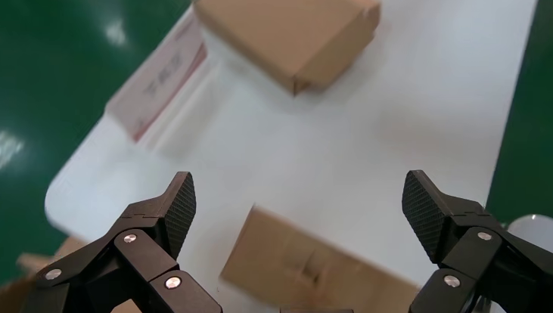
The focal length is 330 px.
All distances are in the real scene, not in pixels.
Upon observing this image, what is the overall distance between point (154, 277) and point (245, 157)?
1.314 ft

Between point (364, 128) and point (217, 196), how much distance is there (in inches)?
9.36

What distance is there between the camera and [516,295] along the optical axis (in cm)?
9.8

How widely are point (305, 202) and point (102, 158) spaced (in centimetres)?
31.6

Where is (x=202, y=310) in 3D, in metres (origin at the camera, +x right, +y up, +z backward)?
(-0.017, -0.036, -0.076)

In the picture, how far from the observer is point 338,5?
0.50 m

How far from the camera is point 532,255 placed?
9.8 centimetres

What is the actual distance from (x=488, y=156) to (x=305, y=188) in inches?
10.35

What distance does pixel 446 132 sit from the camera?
1.586ft

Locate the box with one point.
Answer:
(307,268)

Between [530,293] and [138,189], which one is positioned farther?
[138,189]

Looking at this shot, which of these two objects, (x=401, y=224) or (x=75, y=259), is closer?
(x=75, y=259)

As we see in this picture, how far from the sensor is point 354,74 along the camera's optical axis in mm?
532

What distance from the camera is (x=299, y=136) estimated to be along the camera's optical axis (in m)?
0.49

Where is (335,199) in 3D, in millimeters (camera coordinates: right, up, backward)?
(81, -59, -454)

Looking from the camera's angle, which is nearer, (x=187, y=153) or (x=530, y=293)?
(x=530, y=293)

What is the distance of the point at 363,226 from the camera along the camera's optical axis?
437 millimetres

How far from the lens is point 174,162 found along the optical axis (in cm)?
48.9
